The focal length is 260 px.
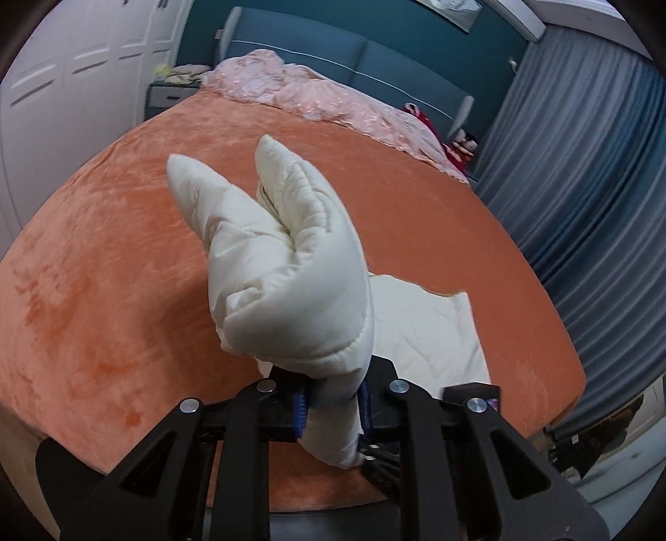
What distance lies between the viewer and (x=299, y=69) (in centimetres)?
113.9

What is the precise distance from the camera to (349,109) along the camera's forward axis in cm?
120.6

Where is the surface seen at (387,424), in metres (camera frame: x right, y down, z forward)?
(0.017, 0.047, 0.067)

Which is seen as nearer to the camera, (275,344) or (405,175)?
(275,344)

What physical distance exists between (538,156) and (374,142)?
127.3 centimetres

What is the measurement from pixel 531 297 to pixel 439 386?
0.732m

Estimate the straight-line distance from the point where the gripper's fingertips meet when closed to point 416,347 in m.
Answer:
0.249

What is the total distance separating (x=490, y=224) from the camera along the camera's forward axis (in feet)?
3.477

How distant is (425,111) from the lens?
1556 mm

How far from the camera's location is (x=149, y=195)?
0.404m

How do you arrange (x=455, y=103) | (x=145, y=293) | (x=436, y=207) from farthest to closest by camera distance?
(x=455, y=103) → (x=436, y=207) → (x=145, y=293)

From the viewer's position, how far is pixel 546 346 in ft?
1.861

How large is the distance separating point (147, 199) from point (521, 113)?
2430 mm

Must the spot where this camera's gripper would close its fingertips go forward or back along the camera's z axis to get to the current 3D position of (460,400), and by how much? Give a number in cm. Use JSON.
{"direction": "forward", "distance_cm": 2.8}

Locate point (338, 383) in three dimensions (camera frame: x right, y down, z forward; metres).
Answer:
(0.002, 0.041, 0.086)

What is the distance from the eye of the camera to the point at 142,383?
0.210 metres

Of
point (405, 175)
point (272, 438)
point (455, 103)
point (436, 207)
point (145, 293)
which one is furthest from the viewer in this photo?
point (455, 103)

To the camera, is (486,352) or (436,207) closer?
(486,352)

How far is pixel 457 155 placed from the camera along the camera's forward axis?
1.906m

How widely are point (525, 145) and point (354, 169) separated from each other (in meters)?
1.627

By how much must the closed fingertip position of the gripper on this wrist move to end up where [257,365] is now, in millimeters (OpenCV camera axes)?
(-92, 81, 159)

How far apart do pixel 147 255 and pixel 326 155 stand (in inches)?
27.16

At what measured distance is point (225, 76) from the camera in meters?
1.010

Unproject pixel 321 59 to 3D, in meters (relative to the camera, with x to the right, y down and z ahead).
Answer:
(-0.075, -1.392, 1.264)

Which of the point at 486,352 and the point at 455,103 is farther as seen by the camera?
the point at 455,103

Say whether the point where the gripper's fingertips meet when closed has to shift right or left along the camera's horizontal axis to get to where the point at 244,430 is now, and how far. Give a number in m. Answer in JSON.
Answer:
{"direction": "left", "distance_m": 0.025}

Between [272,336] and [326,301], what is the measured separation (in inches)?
0.76
